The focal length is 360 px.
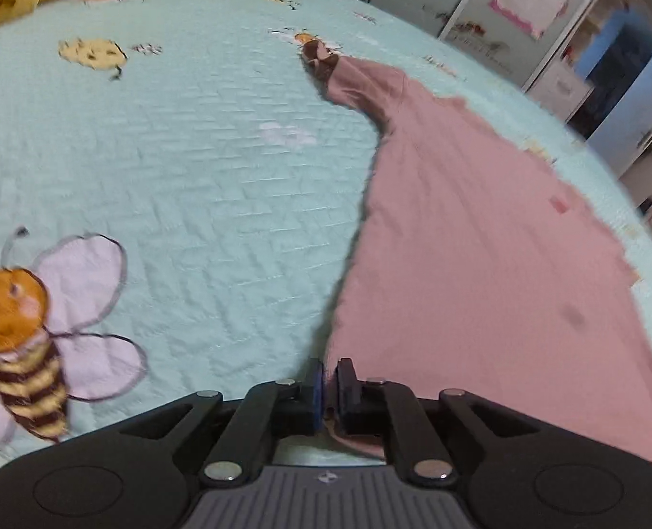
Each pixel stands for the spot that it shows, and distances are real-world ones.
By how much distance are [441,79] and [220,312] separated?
0.771m

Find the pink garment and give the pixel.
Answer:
[477,266]

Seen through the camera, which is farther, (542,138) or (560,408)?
(542,138)

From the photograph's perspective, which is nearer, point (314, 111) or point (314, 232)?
point (314, 232)

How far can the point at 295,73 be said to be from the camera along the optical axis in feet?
1.324

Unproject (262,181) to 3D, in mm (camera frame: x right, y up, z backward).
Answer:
(-46, 61, -253)

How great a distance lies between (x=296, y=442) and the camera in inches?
5.68

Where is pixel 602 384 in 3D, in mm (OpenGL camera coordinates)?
(280, -118, -265)

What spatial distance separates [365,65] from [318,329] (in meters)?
0.437

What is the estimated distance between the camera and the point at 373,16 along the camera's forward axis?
98.4 centimetres

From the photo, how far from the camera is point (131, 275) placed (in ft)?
0.541

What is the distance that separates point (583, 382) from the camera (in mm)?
255

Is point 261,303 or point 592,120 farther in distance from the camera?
point 592,120

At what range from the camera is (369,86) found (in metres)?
0.409

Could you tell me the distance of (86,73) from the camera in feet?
0.843

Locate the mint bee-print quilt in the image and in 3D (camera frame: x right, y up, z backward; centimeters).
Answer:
[189, 171], at (-9.4, 6.5, -22.9)

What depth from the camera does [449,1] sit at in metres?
1.759

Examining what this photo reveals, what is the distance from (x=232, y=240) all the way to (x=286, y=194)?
2.50 inches

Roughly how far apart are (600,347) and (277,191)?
1.219ft
